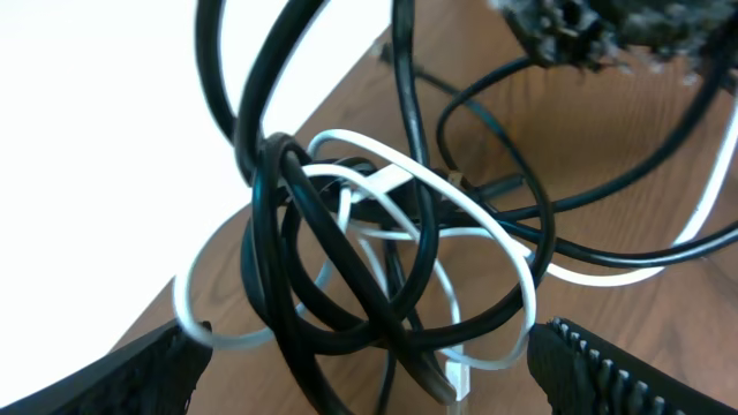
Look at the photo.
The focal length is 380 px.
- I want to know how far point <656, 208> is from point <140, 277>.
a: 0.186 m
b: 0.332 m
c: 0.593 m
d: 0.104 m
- c
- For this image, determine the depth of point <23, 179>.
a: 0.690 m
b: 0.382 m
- b
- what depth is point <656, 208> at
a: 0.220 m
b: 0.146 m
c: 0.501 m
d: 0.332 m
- d
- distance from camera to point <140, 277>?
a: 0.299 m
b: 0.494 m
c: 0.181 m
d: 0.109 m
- b
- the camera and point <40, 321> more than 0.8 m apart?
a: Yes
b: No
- b
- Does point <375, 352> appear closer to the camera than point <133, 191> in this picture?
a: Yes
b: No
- a
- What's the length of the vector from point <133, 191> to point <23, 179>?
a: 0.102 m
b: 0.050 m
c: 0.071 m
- a
